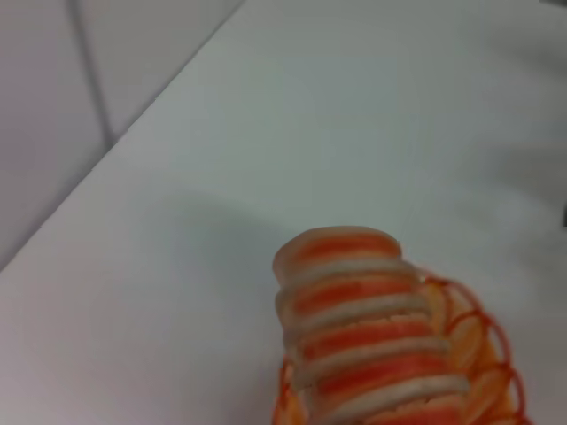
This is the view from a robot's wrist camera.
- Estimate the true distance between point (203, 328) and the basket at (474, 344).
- Roughly 17.1 centimetres
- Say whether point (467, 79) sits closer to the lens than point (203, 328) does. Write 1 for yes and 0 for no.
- 0
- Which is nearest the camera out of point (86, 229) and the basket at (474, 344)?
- The basket at (474, 344)
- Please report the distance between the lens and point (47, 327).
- Roughly 35.6 centimetres
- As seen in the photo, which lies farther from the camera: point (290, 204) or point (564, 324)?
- Point (290, 204)
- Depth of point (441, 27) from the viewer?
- Roughly 57.6 centimetres
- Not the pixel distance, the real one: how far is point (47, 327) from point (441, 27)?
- Roughly 47.7 centimetres
